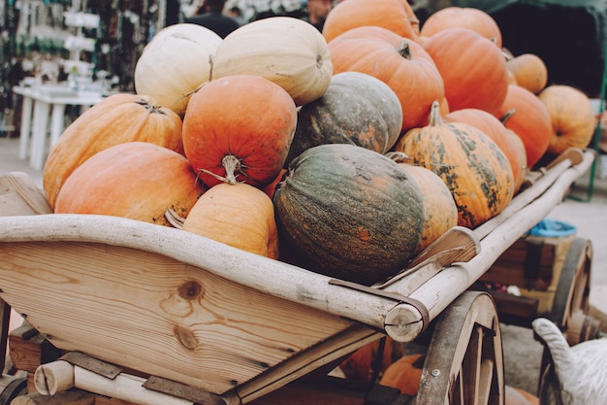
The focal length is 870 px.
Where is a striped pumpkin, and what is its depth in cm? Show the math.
Pixel: (463, 166)
Edges: (424, 126), (504, 207)
Size in pixels = sqrt((504 - 424)^2 + (207 - 126)^2) = 114 px
True size: about 28.5 cm
Distance from the camera = focal length * true size / size in pixels = 870 * 28.5 / 114 = 217.5 cm
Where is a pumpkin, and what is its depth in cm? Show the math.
Pixel: (349, 212)
Edges: (285, 179), (415, 247)
Size in pixels = sqrt((415 - 285)^2 + (247 - 179)^2) = 147 px
True size: about 29.1 cm
Distance from the camera = focal length * true size / size in pixels = 870 * 29.1 / 147 = 172.2 cm
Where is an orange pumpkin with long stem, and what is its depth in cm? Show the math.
Pixel: (131, 185)
Edges: (61, 188), (197, 181)
Size in pixels = sqrt((197 - 61)^2 + (188 - 181)^2) = 136 px
True size: about 28.1 cm
Distance from the camera = focal length * true size / size in pixels = 870 * 28.1 / 136 = 179.8 cm
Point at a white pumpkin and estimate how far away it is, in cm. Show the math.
Pixel: (278, 56)
Edges: (219, 44), (332, 68)
Size in pixels = sqrt((332 - 219)^2 + (68 - 44)^2) = 116 px
True size: about 26.2 cm
Distance from the camera = focal length * true size / size in pixels = 870 * 26.2 / 116 = 196.5 cm
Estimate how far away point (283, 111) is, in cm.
177.6
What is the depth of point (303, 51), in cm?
195.9
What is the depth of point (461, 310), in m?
1.704
